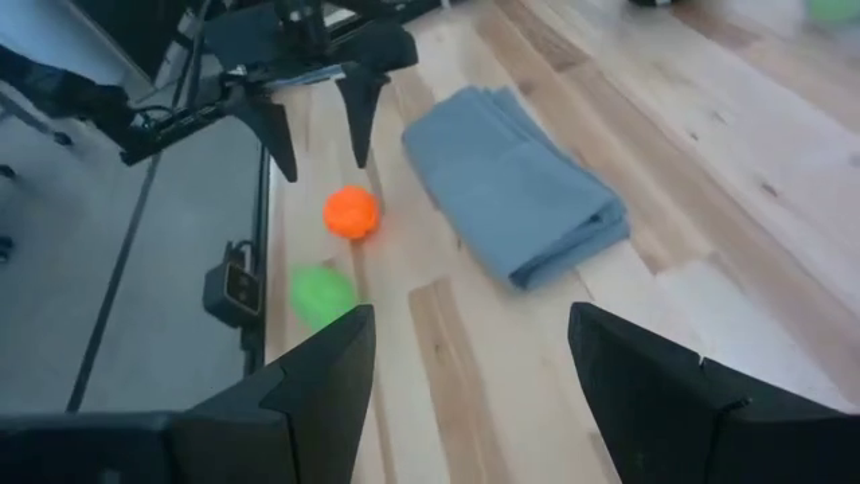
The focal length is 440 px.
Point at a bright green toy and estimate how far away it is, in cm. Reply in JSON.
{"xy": [324, 297], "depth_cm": 34.8}
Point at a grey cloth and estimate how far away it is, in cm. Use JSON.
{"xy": [530, 207], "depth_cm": 34.4}
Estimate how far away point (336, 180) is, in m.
0.503
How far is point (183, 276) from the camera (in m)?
1.967
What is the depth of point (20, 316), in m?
2.294
